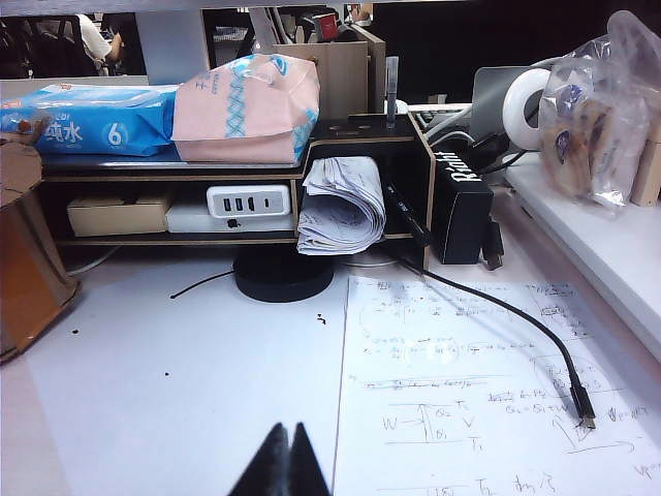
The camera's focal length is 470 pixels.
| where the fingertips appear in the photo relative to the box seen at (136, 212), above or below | Below. |
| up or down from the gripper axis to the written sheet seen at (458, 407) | Down. |
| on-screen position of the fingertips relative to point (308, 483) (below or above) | Above. |
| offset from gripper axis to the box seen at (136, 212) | 7.5 in left and 5.0 in down. |
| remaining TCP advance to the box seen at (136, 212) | 13.4 in. |
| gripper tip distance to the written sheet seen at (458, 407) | 9.8 in. |
